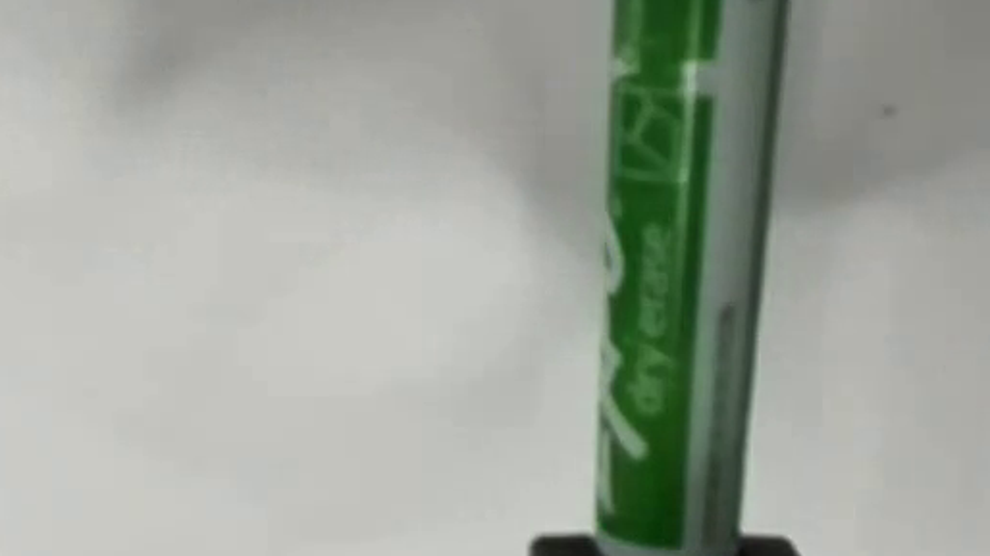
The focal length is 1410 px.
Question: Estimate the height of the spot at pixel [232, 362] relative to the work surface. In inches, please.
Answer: roughly 0 inches

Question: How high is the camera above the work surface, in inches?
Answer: roughly 10 inches

